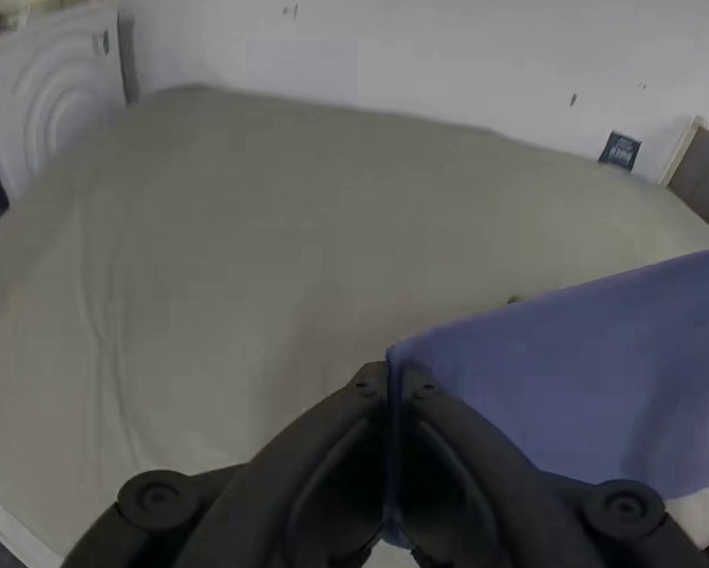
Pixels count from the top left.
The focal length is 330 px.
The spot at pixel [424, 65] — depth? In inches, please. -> Approximately 32.9 inches.
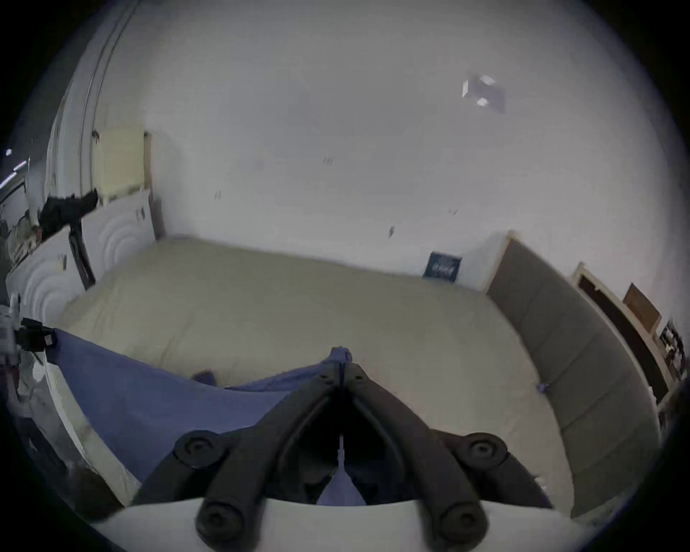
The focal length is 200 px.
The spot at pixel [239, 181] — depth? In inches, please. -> Approximately 35.6 inches.
